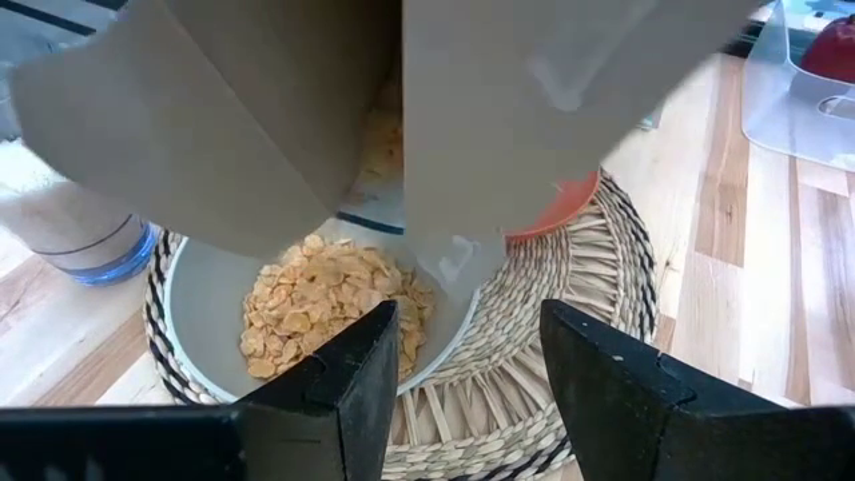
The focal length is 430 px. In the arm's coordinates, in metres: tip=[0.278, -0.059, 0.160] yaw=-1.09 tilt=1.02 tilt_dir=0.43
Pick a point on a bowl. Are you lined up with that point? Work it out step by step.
Bowl: pixel (322, 314)
Where the gripper would land if lowered straight down: (426, 465)
Error right in the image: about -0.065 m
Error up in the image: about 0.072 m
Image right, in the arm's axes = (cos(yaw), sin(yaw)) = (cos(-1.09), sin(-1.09)) = (0.462, -0.887)
Image up, in the arm's axes = (-sin(yaw), cos(yaw)) = (0.887, 0.462)
Move = error right * image right + error up * image up = -0.065 * (0.462, -0.887) + 0.072 * (0.887, 0.462) = (0.034, 0.091) m
Goal = tip + move = (0.278, -0.059) + (0.034, 0.091) = (0.312, 0.032) m
Length of the move = sqrt(0.034^2 + 0.091^2) = 0.097 m
Lined up (within 0.02 m)? 0.097 >= 0.02, so no
